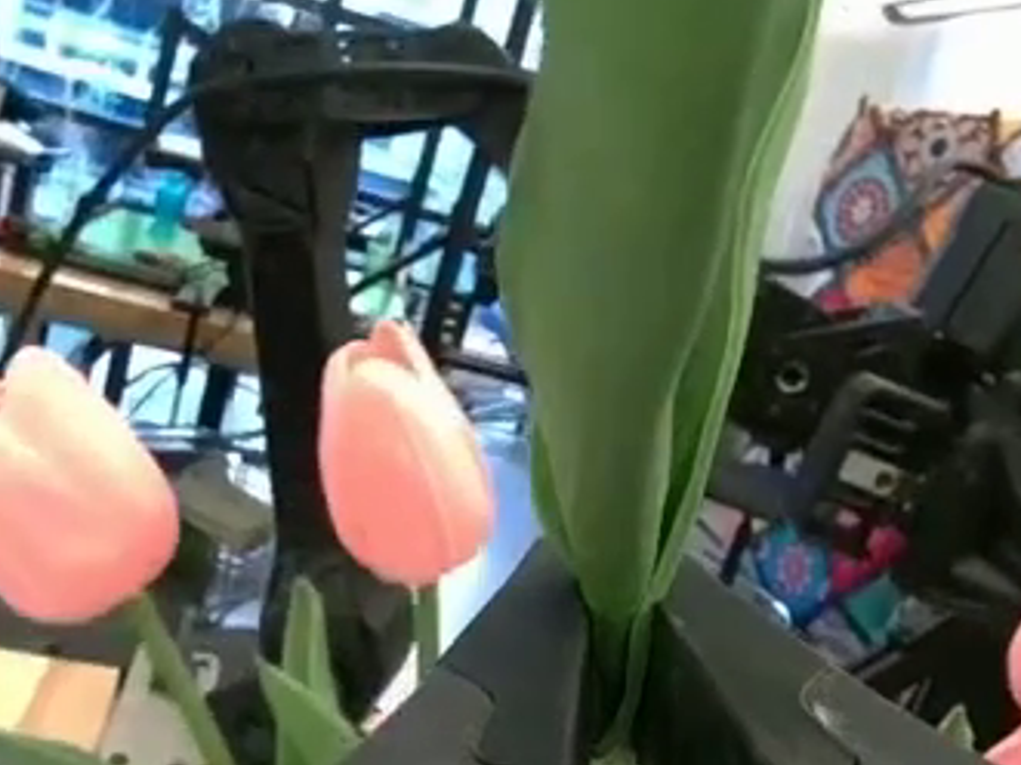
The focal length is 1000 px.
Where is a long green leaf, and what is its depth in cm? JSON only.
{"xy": [667, 97], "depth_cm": 7.8}
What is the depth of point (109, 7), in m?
3.673
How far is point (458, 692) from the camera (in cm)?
7.1
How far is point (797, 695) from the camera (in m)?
0.070
